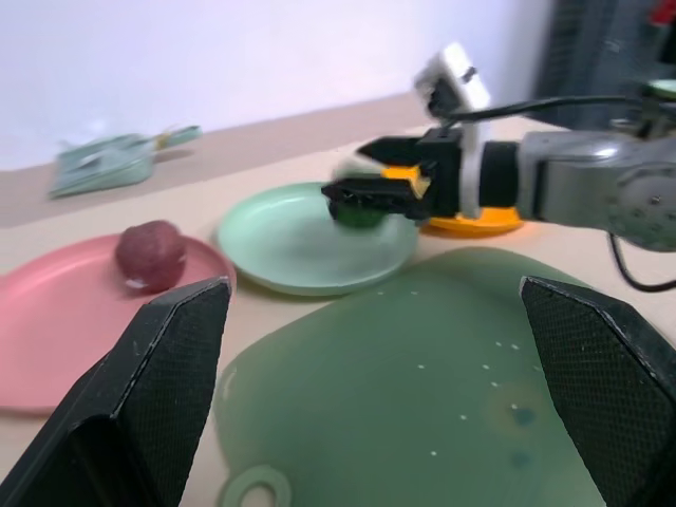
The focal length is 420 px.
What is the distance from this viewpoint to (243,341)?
301mm

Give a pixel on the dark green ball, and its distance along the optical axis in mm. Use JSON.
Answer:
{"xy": [358, 211], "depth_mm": 339}

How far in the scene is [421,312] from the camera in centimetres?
32.4

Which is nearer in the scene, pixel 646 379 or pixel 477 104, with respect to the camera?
pixel 646 379

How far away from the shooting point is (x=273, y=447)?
0.23 meters

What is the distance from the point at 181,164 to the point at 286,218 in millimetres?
236

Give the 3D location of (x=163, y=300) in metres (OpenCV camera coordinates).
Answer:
(-0.032, 0.008, 0.077)

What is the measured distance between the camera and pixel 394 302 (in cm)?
33.5

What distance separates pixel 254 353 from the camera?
0.951 feet

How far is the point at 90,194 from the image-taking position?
508 millimetres

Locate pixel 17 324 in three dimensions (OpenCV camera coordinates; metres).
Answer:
(-0.238, 0.051, 0.308)

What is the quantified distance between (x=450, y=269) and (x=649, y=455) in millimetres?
317

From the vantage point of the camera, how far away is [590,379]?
74mm

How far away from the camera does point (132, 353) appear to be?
6.4 centimetres

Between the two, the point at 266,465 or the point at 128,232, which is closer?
the point at 266,465

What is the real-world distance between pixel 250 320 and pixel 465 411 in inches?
6.51

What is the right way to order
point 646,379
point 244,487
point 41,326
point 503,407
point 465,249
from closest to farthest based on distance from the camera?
point 646,379, point 244,487, point 503,407, point 41,326, point 465,249

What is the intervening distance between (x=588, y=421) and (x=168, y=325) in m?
0.08
